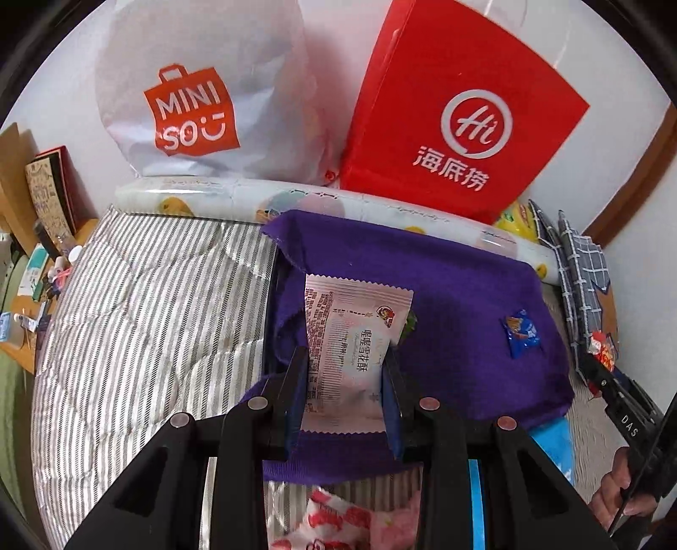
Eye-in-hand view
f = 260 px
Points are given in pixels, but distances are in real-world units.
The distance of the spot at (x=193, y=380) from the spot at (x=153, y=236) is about 6 inches.
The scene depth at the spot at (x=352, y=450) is 6 inches.
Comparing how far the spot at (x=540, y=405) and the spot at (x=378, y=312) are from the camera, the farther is the spot at (x=540, y=405).
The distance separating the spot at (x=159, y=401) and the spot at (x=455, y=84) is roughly 15 inches.
